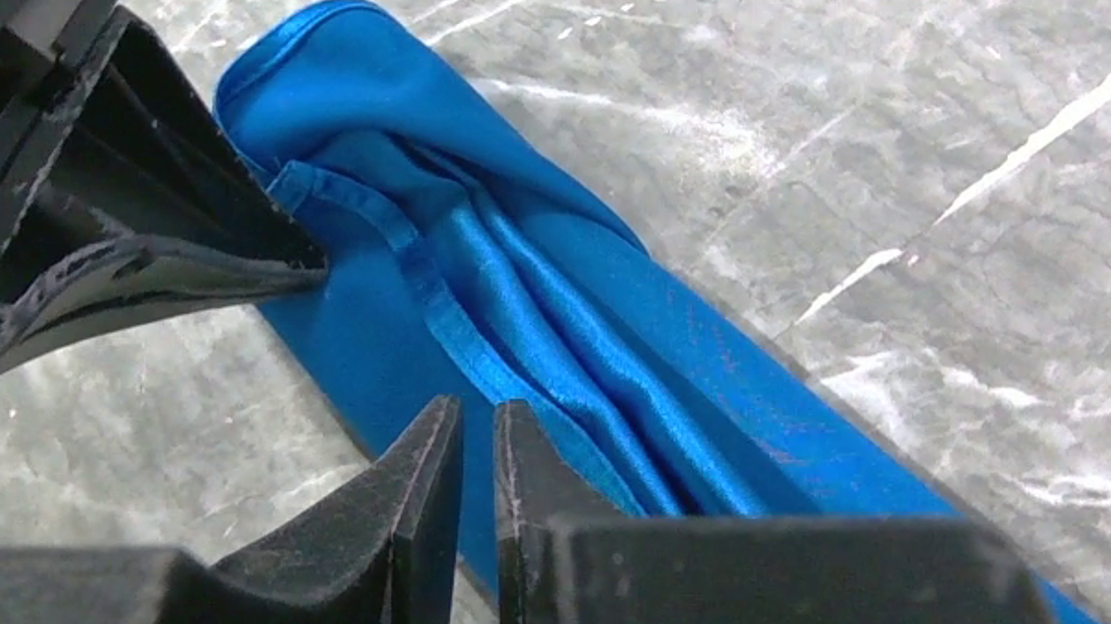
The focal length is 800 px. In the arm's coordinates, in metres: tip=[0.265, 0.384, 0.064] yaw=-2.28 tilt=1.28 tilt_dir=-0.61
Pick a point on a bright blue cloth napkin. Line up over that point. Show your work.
Bright blue cloth napkin: at (499, 300)
Going straight down, the gripper lands at: (558, 470)
Error right in the picture ≈ -0.010 m
Error up in the picture ≈ 0.040 m
Picture right, in the arm's axes = (cos(yaw), sin(yaw)) = (cos(-2.28), sin(-2.28)) = (-0.651, -0.759)
Picture up, in the arm's axes = (-sin(yaw), cos(yaw)) = (0.759, -0.651)
Move = error right × picture right + error up × picture up = -0.010 × (-0.651, -0.759) + 0.040 × (0.759, -0.651) = (0.037, -0.018) m
Target = tip + move = (0.265, 0.384) + (0.037, -0.018) = (0.302, 0.366) m
Length of the move = √(0.037² + (-0.018)²) = 0.041 m
Lined up before the move (within 0.02 m)? 0.041 ≥ 0.02, so no
